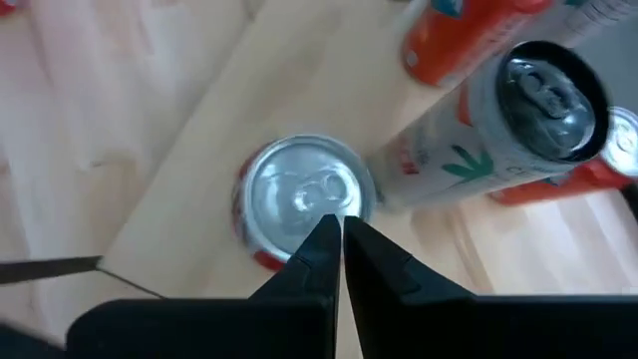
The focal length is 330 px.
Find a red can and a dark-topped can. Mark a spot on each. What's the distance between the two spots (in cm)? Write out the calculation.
Red can: at (610, 171), depth ≈ 23.3 cm
Dark-topped can: at (516, 126), depth ≈ 12.3 cm
Offset across the image ≈ 13.7 cm
Depth offset = 23.3 − 12.3 = 11.0 cm
Straight-line distance = √(offset across the image² + depth offset²) = √(13.7² + 11.0²) = 17.6 cm
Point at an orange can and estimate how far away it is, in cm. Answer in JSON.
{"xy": [464, 29], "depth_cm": 23.2}
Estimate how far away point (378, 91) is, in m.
0.294
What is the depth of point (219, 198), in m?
0.244
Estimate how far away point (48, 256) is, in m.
0.251
